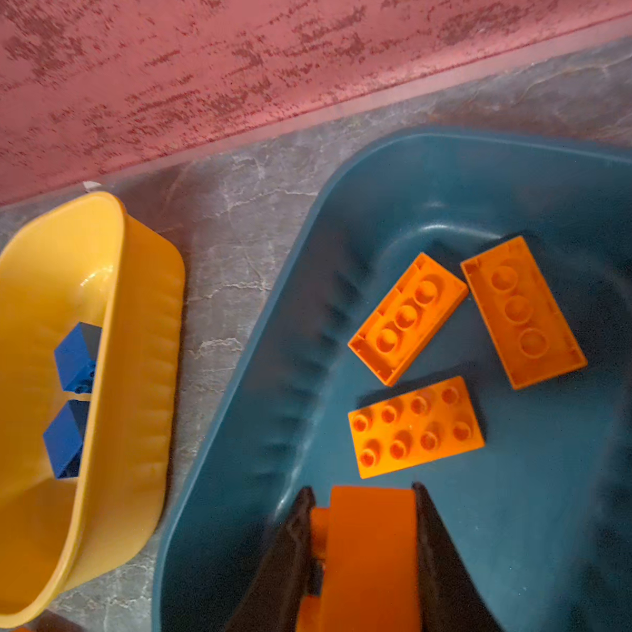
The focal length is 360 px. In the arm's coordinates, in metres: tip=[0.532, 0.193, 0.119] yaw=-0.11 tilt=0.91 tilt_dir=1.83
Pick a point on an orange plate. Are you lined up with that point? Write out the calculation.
Orange plate: at (414, 428)
Where the gripper would land, going straight down: (350, 509)
Error right in the image ≈ -0.004 m
Error up in the image ≈ 0.023 m
Image right, in the arm's axes = (cos(yaw), sin(yaw)) = (cos(-0.11), sin(-0.11)) = (0.994, -0.110)
Image up, in the arm's axes = (-sin(yaw), cos(yaw)) = (0.110, 0.994)
Move = error right · image right + error up · image up = -0.004 · (0.994, -0.110) + 0.023 · (0.110, 0.994) = (-0.001, 0.023) m
Target = tip + move = (0.532, 0.193) + (-0.001, 0.023) = (0.531, 0.216) m
Length of the move = √((-0.001)² + 0.023²) = 0.023 m
Lined up (within 0.02 m)? 0.023 ≥ 0.02, so no
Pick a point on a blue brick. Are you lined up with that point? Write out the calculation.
Blue brick: at (67, 431)
Where the gripper would land, going straight down: (350, 509)
Error right in the image ≈ -0.243 m
Error up in the image ≈ 0.027 m
Image right, in the arm's axes = (cos(yaw), sin(yaw)) = (cos(-0.11), sin(-0.11)) = (0.994, -0.110)
Image up, in the arm's axes = (-sin(yaw), cos(yaw)) = (0.110, 0.994)
Move = error right · image right + error up · image up = -0.243 · (0.994, -0.110) + 0.027 · (0.110, 0.994) = (-0.239, 0.054) m
Target = tip + move = (0.532, 0.193) + (-0.239, 0.054) = (0.293, 0.247) m
Length of the move = √((-0.239)² + 0.054²) = 0.245 m
Lined up (within 0.02 m)? 0.245 ≥ 0.02, so no
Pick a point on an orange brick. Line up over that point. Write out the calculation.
Orange brick: at (541, 354)
Where the gripper would land, going straight down: (350, 509)
Error right in the image ≈ 0.057 m
Error up in the image ≈ 0.051 m
Image right, in the arm's axes = (cos(yaw), sin(yaw)) = (cos(-0.11), sin(-0.11)) = (0.994, -0.110)
Image up, in the arm's axes = (-sin(yaw), cos(yaw)) = (0.110, 0.994)
Move = error right · image right + error up · image up = 0.057 · (0.994, -0.110) + 0.051 · (0.110, 0.994) = (0.062, 0.044) m
Target = tip + move = (0.532, 0.193) + (0.062, 0.044) = (0.594, 0.237) m
Length of the move = √(0.062² + 0.044²) = 0.076 m
Lined up already (within 0.02 m)? 0.076 ≥ 0.02, so no
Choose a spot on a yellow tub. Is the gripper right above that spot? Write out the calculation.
Yellow tub: at (21, 534)
Where the gripper would land, going straight down: (350, 509)
Error right in the image ≈ -0.307 m
Error up in the image ≈ -0.039 m
Image right, in the arm's axes = (cos(yaw), sin(yaw)) = (cos(-0.11), sin(-0.11)) = (0.994, -0.110)
Image up, in the arm's axes = (-sin(yaw), cos(yaw)) = (0.110, 0.994)
Move = error right · image right + error up · image up = -0.307 · (0.994, -0.110) + (-0.039) · (0.110, 0.994) = (-0.309, -0.005) m
Target = tip + move = (0.532, 0.193) + (-0.309, -0.005) = (0.223, 0.188) m
Length of the move = √((-0.309)² + (-0.005)²) = 0.309 m
Lined up (within 0.02 m)? 0.309 ≥ 0.02, so no
